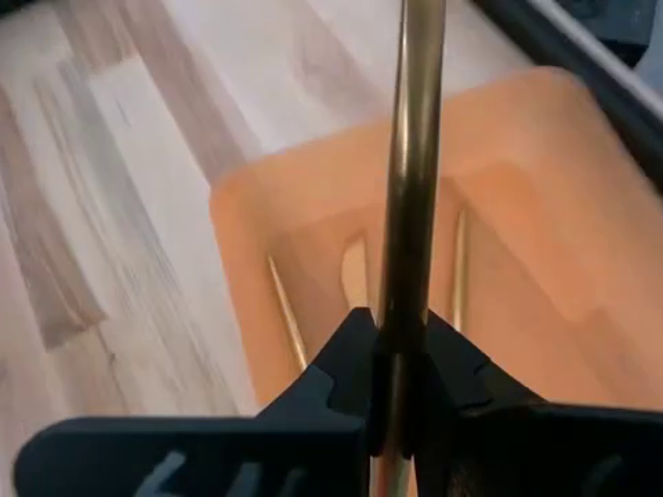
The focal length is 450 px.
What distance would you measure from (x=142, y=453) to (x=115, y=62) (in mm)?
380

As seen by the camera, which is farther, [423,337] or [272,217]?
[272,217]

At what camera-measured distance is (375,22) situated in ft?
1.073

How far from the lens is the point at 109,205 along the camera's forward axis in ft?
0.978

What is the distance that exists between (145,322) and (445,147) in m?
0.205

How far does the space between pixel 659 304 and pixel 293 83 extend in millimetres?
261

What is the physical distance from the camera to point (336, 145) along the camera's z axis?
232 mm

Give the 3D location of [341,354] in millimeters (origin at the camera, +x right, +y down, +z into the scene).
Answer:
(2, 19, 79)

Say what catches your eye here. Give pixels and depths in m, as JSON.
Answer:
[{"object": "orange tray", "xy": [551, 152], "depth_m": 0.259}, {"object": "gold utensil", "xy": [413, 166], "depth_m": 0.077}]

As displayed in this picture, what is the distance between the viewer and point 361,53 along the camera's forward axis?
31.9cm

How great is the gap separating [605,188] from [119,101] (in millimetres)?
330

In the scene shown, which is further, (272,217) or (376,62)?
(376,62)

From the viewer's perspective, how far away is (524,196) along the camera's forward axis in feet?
0.864

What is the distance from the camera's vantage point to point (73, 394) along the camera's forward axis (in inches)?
10.04

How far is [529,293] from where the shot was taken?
0.801 feet

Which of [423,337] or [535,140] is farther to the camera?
[535,140]

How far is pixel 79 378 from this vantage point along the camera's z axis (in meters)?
0.258

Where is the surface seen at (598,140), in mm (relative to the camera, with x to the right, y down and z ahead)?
(149, -60, 247)
